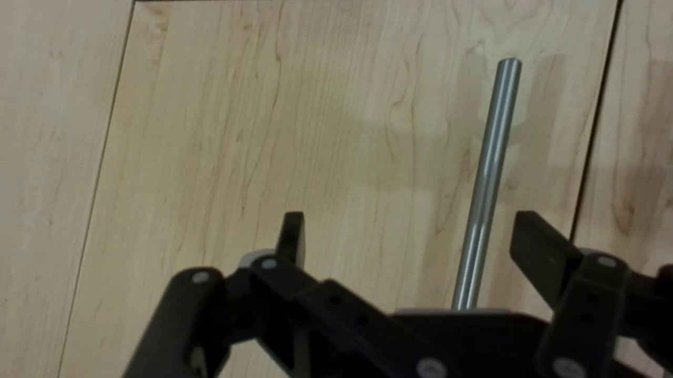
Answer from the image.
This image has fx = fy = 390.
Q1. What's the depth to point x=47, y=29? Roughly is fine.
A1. 42 cm

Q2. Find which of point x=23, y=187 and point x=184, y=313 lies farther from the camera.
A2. point x=23, y=187

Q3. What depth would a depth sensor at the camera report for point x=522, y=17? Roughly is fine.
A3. 23 cm

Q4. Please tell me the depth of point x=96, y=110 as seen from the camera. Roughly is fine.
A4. 37 cm

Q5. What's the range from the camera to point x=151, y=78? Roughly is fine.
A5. 35 cm

